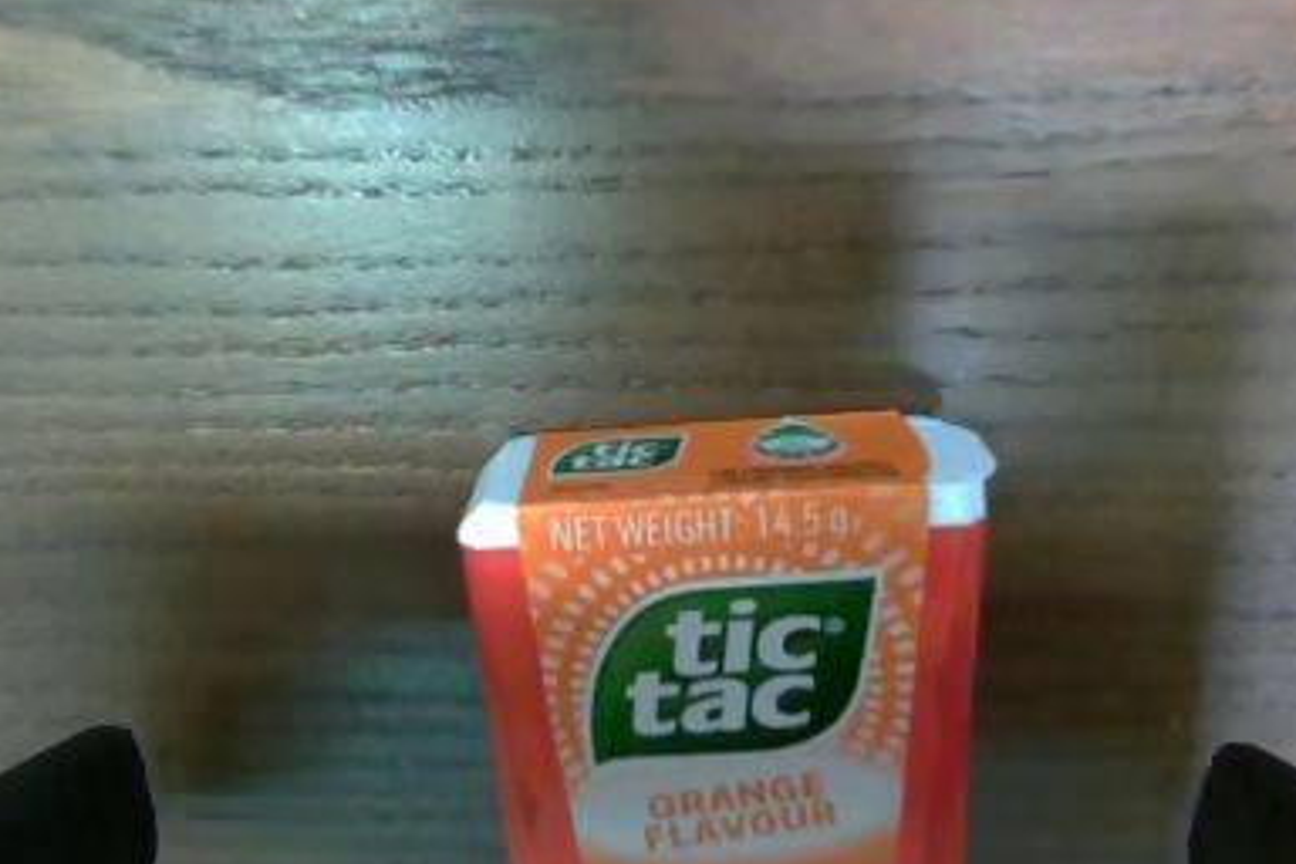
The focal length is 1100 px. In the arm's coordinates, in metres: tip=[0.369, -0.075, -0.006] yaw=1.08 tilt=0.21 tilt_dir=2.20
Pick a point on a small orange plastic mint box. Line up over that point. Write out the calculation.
Small orange plastic mint box: pixel (723, 707)
Where the gripper would land: (650, 809)
Offset right in the image ~ 0.004 m
Offset up in the image ~ 0.017 m
Image right, in the arm's axes = (cos(yaw), sin(yaw)) = (cos(1.08), sin(1.08)) = (0.471, 0.882)
Image up, in the arm's axes = (-sin(yaw), cos(yaw)) = (-0.882, 0.471)
Move = offset right * image right + offset up * image up = 0.004 * (0.471, 0.882) + 0.017 * (-0.882, 0.471) = (-0.013, 0.012) m
New position = tip + move = (0.369, -0.075) + (-0.013, 0.012) = (0.356, -0.063) m
Length of the move = sqrt((-0.013)**2 + 0.012**2) = 0.018 m
Already lined up (within 0.02 m)? 0.018 < 0.02, so yes
